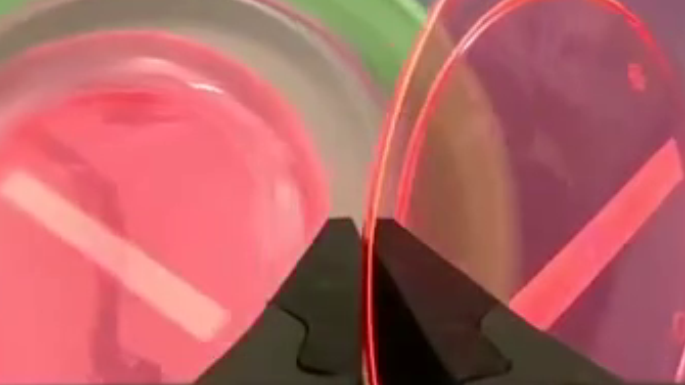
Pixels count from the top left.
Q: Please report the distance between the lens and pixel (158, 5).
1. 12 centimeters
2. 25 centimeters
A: 2
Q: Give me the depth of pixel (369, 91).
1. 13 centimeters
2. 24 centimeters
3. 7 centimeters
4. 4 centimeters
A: 2
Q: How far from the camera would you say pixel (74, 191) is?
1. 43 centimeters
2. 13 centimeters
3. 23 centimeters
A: 3
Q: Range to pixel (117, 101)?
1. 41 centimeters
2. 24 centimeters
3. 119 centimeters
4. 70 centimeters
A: 2
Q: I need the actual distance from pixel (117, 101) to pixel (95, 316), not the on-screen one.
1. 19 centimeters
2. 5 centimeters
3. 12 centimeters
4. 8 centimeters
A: 4
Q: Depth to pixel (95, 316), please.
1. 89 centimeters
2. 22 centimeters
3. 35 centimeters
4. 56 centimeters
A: 2
